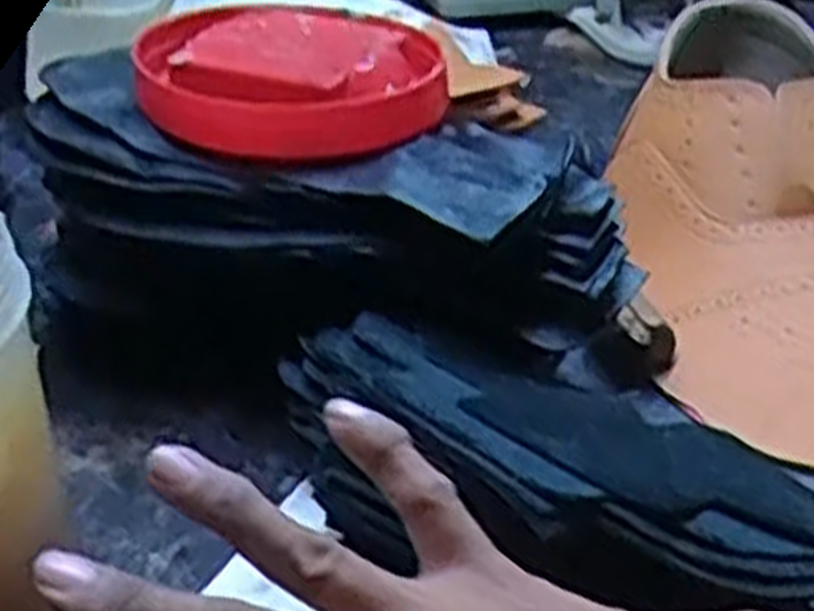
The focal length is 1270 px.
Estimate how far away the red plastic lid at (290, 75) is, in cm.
50.1
